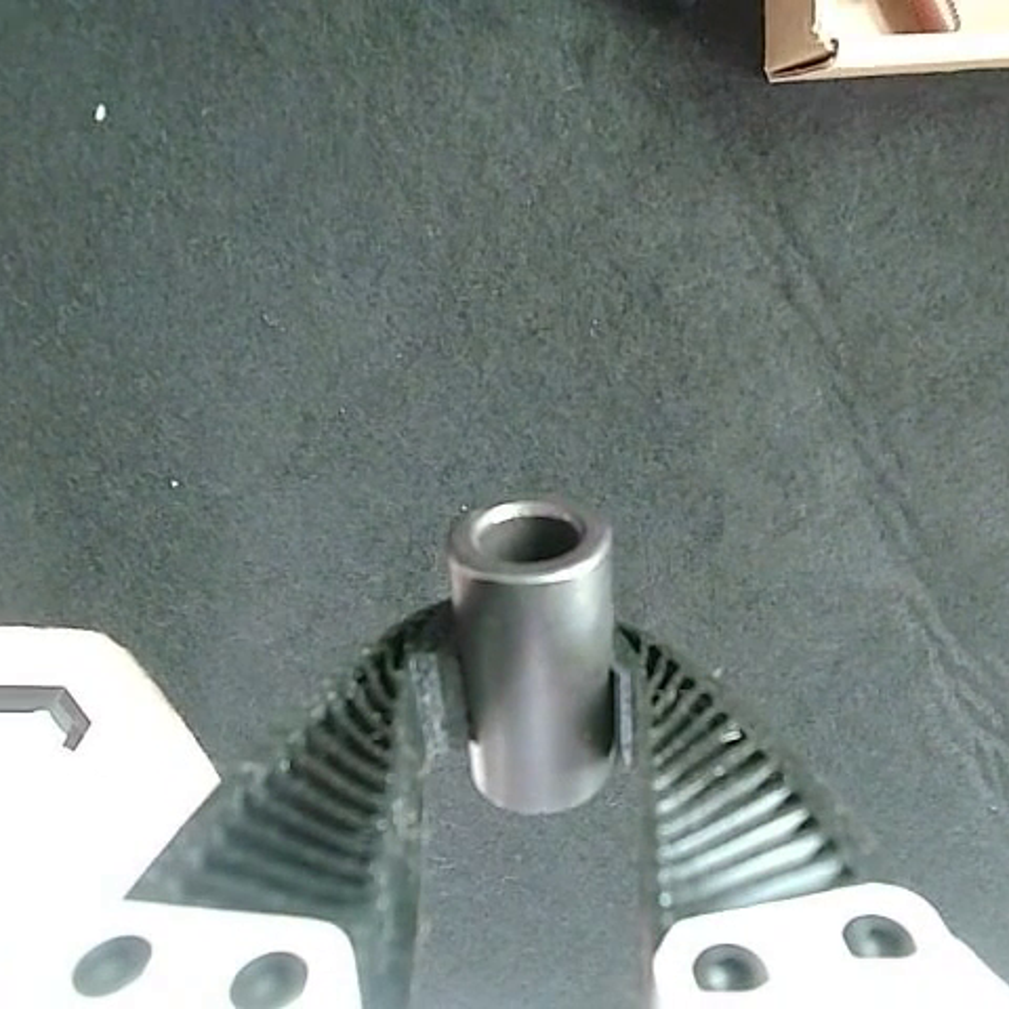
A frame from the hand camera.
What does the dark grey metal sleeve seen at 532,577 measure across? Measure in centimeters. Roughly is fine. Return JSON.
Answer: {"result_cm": 2}
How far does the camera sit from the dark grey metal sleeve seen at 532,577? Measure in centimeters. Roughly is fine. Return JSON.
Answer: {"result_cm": 11}
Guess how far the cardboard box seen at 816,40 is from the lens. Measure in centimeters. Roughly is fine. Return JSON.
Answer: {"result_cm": 25}
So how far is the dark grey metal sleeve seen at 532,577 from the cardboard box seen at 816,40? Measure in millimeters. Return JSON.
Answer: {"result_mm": 200}
